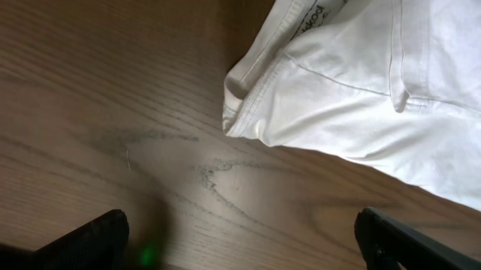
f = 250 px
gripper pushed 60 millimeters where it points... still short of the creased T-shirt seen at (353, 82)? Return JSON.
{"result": true}

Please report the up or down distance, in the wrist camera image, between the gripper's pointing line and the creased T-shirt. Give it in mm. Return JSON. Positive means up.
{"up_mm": 26}

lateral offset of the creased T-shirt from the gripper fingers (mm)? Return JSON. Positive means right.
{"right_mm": 87}

